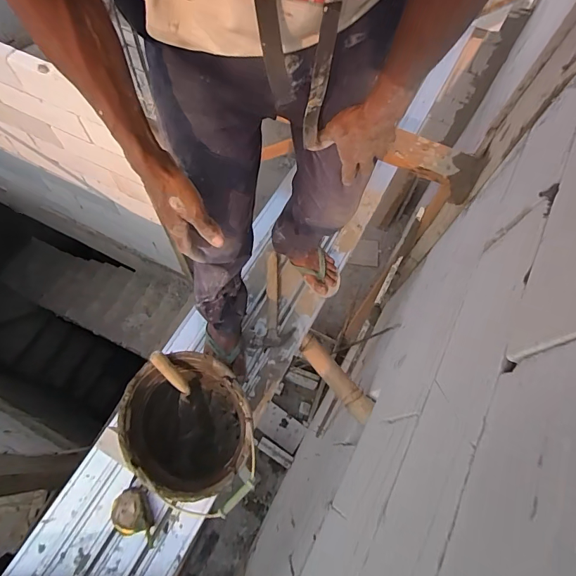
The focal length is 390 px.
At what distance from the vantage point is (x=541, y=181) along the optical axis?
0.595 metres

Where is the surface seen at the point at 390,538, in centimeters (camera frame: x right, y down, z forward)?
(12.2, 29.6, 50.3)

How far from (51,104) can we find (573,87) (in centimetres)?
211.4

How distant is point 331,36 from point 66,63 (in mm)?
279

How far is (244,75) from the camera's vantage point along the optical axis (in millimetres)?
495

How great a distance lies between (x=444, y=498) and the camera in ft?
1.367

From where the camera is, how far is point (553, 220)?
1.618ft

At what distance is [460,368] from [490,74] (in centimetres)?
241.3

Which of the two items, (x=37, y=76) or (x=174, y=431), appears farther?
(x=37, y=76)

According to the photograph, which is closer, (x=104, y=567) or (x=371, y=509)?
(x=371, y=509)

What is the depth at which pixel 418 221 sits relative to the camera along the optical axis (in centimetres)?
134.8

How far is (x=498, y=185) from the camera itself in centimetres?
86.0

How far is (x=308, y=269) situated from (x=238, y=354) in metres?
0.321

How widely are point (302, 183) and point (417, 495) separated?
1.688 ft

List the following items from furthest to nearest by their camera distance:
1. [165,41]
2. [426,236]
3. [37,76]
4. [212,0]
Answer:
[37,76], [426,236], [165,41], [212,0]

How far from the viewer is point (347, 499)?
804 millimetres

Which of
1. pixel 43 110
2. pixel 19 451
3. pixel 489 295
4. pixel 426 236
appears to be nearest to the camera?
pixel 489 295

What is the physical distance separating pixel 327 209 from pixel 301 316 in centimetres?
48.8

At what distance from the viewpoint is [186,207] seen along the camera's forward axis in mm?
495

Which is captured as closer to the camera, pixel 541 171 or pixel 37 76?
pixel 541 171

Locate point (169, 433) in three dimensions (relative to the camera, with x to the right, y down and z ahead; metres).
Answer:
(-0.285, 0.343, 0.966)

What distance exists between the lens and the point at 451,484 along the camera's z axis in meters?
0.417

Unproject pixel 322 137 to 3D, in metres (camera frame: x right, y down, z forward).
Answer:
(0.052, -0.229, 0.582)
